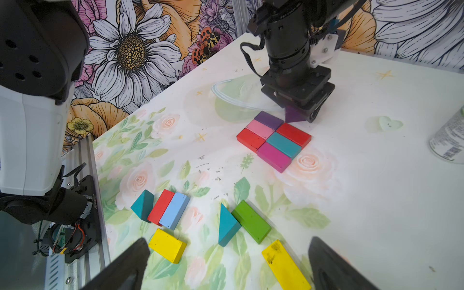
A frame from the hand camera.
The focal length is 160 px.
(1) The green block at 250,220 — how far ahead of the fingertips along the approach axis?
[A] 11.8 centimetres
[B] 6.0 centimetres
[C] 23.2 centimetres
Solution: [A] 11.8 centimetres
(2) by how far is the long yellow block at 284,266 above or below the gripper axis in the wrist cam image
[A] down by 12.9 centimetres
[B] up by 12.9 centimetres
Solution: [A] down by 12.9 centimetres
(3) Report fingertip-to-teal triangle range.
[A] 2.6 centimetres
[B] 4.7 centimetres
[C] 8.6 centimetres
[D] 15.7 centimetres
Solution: [D] 15.7 centimetres
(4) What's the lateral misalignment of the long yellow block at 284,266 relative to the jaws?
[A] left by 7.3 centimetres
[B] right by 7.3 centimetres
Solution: [B] right by 7.3 centimetres
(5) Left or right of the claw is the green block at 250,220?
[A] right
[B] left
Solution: [A] right
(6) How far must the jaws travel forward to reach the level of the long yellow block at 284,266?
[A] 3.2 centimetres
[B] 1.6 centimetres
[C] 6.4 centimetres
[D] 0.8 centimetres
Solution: [C] 6.4 centimetres
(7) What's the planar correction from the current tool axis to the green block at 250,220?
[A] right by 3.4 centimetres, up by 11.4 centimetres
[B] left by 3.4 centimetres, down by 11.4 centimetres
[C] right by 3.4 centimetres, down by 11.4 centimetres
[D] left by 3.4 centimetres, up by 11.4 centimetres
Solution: [C] right by 3.4 centimetres, down by 11.4 centimetres
